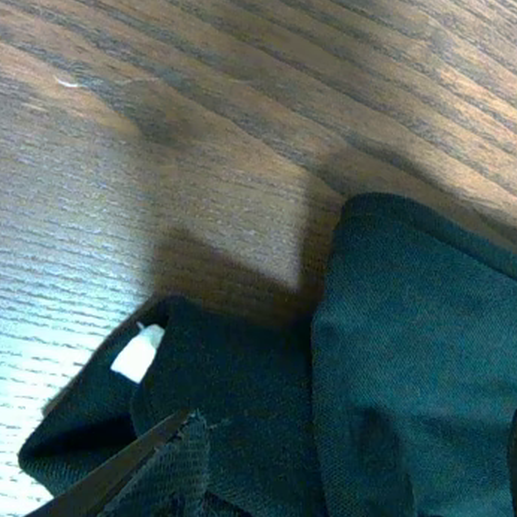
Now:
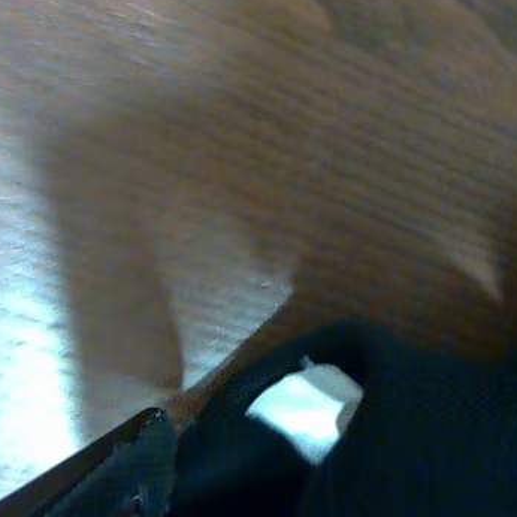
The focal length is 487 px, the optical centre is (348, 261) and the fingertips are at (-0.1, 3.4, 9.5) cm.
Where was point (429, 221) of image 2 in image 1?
[220, 239]
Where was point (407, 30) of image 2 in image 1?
[187, 131]
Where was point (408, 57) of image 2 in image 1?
[190, 145]
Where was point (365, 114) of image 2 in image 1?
[168, 179]
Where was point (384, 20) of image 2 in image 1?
[172, 127]
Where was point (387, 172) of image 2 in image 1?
[188, 212]
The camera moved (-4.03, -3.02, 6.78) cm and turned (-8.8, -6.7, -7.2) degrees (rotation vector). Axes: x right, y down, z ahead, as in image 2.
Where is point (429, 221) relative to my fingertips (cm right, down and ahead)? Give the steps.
Same point in image 1: (220, 239)
Lens distortion: small
Corrected for the turn = (220, 239) rotated by (8.8, 6.7, 7.2) degrees = (286, 152)
Parallax in x = 286 - 429 = -143 px
Pixels from centre = 286 - 348 = -62 px
Depth = (focal length * move right - pixels from centre * move ahead) / parallax = (487 * (-4.03) - (-62) * 6.78) / (-143) = (-1962.61 - (-420.36)) / (-143) = -1542.25 / (-143) = 10.8 cm
Right of the camera = (x - centre x) * depth / focal length = (429 - 348) * 10.8 / 487 = 1.8 cm
Down from the camera = (y - centre y) * depth / focal length = (221 - 261) * 10.8 / 487 = -0.9 cm
From the fingertips = (right, down, depth) - fingertips = (1.8, -0.9, 10.8) - (-0.1, 3.4, 9.5) = (1.9, -4.3, 1.3) cm
Between the fingers? no
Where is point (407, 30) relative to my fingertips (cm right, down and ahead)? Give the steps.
Same point in image 1: (187, 131)
Lens distortion: small
Corrected for the turn = (187, 131) rotated by (8.8, 6.7, 7.2) degrees = (263, 36)
Parallax in x = 263 - 407 = -144 px
Pixels from centre = 263 - 348 = -85 px
Depth = (focal length * move right - pixels from centre * move ahead) / parallax = (487 * (-4.03) - (-85) * 6.78) / (-144) = (-1962.61 - (-576.3)) / (-144) = -1386.31 / (-144) = 9.6 cm
Right of the camera = (x - centre x) * depth / focal length = (407 - 348) * 9.6 / 487 = 1.2 cm
Down from the camera = (y - centre y) * depth / focal length = (30 - 261) * 9.6 / 487 = -4.6 cm
From the fingertips = (right, down, depth) - fingertips = (1.2, -4.6, 9.6) - (-0.1, 3.4, 9.5) = (1.3, -8.0, 0.1) cm
Between the fingers? no
